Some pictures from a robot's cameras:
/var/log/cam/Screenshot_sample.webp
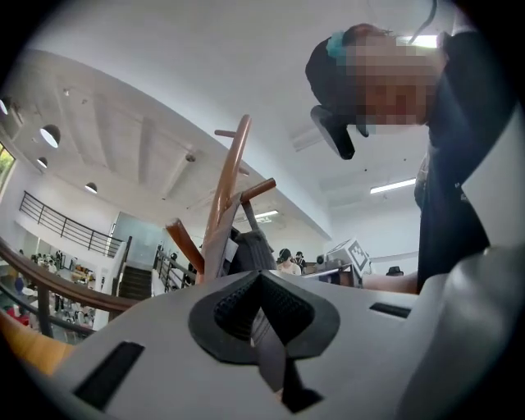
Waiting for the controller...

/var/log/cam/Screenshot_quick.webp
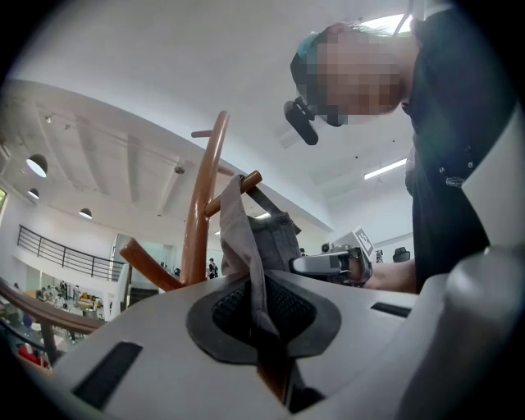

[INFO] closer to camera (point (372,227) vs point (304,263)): Point (304,263).
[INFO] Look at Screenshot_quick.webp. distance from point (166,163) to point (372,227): 5.86 m.
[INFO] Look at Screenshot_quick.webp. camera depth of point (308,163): 2.72 m.
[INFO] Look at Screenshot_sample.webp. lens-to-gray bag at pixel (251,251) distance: 0.20 m.
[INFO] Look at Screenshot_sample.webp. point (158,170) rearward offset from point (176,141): 0.95 m.
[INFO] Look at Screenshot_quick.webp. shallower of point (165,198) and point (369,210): Point (369,210).
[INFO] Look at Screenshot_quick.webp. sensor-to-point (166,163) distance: 2.53 m.
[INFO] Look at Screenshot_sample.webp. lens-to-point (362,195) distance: 3.25 m.
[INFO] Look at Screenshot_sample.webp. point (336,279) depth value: 0.19 m.
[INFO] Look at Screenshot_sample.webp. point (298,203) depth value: 1.81 m.
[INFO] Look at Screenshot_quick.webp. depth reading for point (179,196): 3.73 m.
